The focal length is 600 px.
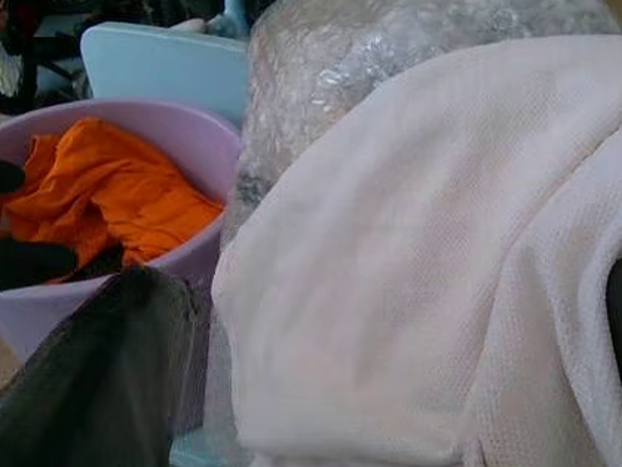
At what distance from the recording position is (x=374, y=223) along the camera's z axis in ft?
0.48

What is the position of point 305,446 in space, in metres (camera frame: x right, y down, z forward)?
(-0.001, 0.055, 0.154)

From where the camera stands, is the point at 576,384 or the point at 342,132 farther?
the point at 342,132

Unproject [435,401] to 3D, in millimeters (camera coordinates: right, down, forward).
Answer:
(25, 33, 116)

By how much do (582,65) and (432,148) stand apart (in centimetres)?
3.7

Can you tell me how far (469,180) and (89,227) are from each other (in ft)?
1.98

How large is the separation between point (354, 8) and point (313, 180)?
0.321ft

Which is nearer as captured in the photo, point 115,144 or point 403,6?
point 403,6

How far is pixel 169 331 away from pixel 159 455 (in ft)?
0.06

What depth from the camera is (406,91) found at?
153 mm

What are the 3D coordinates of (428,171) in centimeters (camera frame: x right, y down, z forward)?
(2.7, -1.4, 13.8)

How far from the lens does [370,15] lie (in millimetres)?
224

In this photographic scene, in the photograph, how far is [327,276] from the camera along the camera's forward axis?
0.16m

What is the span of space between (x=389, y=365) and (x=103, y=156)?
0.62 metres

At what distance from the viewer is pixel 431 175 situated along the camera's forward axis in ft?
0.45

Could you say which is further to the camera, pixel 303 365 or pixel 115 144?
pixel 115 144

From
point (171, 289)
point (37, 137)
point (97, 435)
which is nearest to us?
point (97, 435)

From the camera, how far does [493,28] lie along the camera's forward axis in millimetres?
193

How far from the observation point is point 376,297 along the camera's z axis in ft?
0.46

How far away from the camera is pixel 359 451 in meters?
0.13

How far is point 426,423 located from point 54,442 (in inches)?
2.96

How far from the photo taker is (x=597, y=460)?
0.284ft

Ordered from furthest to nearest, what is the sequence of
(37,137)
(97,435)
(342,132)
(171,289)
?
1. (37,137)
2. (342,132)
3. (171,289)
4. (97,435)
